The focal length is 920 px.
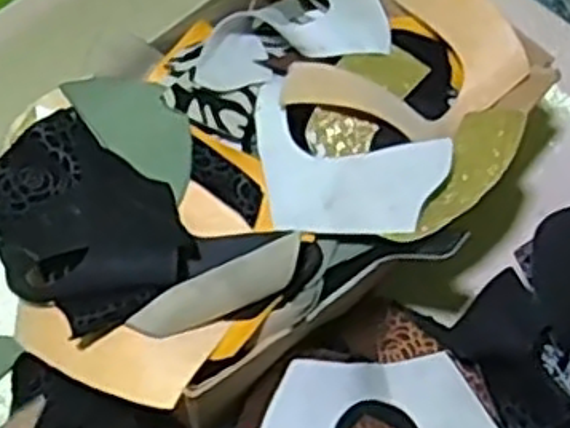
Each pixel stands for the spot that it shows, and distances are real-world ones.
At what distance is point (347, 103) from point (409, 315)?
16.1cm

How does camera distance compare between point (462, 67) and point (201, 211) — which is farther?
point (462, 67)

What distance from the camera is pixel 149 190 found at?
534 millimetres

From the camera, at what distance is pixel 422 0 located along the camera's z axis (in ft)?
2.024

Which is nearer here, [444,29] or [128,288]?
[128,288]

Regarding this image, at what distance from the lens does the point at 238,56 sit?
586 mm

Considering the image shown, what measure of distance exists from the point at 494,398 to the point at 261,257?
0.192 metres

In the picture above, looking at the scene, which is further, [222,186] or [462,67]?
[462,67]

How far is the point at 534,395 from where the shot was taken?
583 mm

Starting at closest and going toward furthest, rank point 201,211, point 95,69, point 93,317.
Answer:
point 93,317 < point 201,211 < point 95,69

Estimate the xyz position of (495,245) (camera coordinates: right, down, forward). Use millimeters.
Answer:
(146, 22, 650)

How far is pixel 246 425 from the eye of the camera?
53.5 cm

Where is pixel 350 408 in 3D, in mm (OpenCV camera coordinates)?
(39, 117, 553)

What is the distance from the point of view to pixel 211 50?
564 millimetres

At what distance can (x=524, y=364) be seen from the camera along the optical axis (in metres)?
0.595

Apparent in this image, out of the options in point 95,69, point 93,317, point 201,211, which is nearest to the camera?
point 93,317

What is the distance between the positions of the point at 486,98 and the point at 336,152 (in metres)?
0.116

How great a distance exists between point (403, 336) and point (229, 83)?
200 millimetres

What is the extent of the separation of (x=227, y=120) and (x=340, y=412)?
0.614 ft

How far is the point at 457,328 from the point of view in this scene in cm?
61.4

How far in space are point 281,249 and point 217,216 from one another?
0.055m

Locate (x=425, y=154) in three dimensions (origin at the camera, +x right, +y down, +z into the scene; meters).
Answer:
(0.079, -0.034, 0.525)

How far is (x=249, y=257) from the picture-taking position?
0.494 meters
